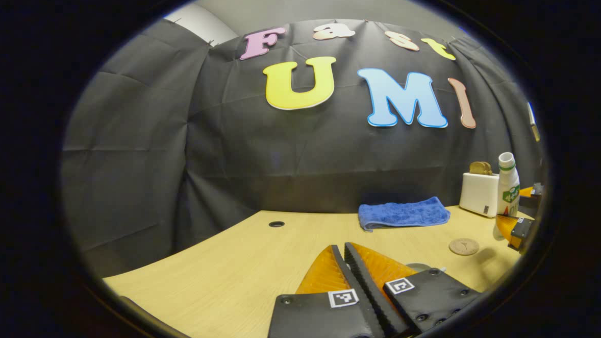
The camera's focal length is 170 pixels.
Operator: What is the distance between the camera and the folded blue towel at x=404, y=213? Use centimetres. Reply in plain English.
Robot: The range from the camera to the folded blue towel at x=404, y=213 is 46.2 centimeters.
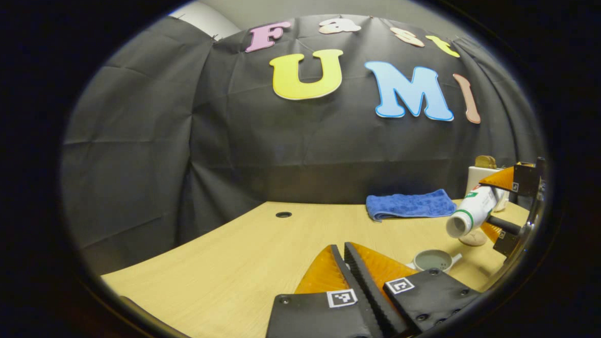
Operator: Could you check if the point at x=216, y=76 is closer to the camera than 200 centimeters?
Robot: yes
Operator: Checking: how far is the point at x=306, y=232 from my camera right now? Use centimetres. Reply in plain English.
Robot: Seen from the camera, the point at x=306, y=232 lies at a depth of 40.7 centimeters.
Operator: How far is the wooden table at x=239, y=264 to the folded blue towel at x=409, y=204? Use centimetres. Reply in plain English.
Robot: The actual distance between the wooden table at x=239, y=264 and the folded blue towel at x=409, y=204 is close to 55.1 centimeters.
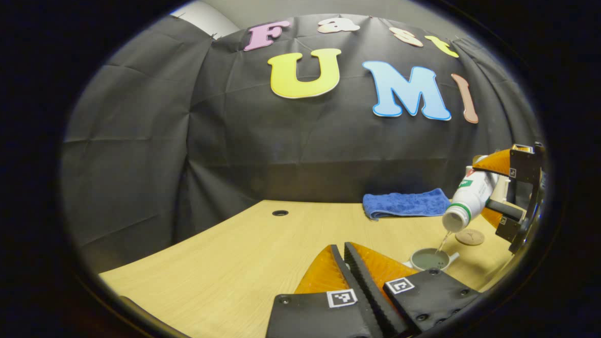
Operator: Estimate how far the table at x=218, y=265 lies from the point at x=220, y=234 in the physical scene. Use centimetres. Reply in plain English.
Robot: The point at x=220, y=234 and the table at x=218, y=265 sit about 14.6 centimeters from each other.
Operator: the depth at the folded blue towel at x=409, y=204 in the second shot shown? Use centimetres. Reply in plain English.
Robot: The camera is separated from the folded blue towel at x=409, y=204 in the second shot shown by 46.0 centimeters.
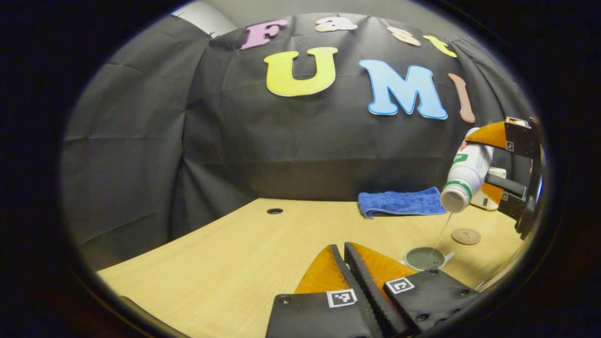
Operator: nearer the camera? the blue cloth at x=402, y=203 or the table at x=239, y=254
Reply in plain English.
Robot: Weighing the blue cloth at x=402, y=203 against the table at x=239, y=254 for camera distance, the nearer is the table.
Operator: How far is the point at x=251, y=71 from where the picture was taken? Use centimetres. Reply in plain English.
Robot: Looking through the camera, the point at x=251, y=71 is about 65.8 centimeters away.
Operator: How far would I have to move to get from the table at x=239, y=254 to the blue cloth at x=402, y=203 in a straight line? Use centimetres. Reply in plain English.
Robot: The direct distance between the table at x=239, y=254 and the blue cloth at x=402, y=203 works out to 51.6 centimeters.
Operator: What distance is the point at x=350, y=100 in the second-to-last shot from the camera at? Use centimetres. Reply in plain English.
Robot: The z-distance from the camera to the point at x=350, y=100 in the second-to-last shot is 58.8 centimeters.
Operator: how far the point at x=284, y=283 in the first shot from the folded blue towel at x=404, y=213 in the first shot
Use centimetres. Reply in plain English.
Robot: The Euclidean distance from the point at x=284, y=283 in the first shot to the folded blue towel at x=404, y=213 in the first shot measures 46.4 centimeters.
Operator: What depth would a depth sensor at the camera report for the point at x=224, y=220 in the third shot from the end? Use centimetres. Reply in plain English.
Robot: The point at x=224, y=220 in the third shot from the end has a depth from the camera of 75.6 centimeters.
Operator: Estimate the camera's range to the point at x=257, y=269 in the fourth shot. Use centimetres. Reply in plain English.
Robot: The point at x=257, y=269 in the fourth shot lies at roughly 21.8 centimeters from the camera.
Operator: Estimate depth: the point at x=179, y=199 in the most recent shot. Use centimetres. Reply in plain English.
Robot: The range from the camera to the point at x=179, y=199 in the most recent shot is 66.0 centimeters.
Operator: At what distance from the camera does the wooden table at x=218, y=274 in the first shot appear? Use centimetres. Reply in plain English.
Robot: The camera is separated from the wooden table at x=218, y=274 in the first shot by 22.1 centimeters.
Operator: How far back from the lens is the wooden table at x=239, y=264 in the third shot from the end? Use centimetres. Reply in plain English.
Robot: The wooden table at x=239, y=264 in the third shot from the end has a depth from the camera of 23.7 centimeters.
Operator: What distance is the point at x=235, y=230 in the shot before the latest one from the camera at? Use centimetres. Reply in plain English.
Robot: From the lens, the point at x=235, y=230 in the shot before the latest one is about 38.4 centimeters away.
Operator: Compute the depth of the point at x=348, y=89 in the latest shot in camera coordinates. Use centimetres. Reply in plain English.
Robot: The camera depth at the point at x=348, y=89 in the latest shot is 58.3 centimeters.
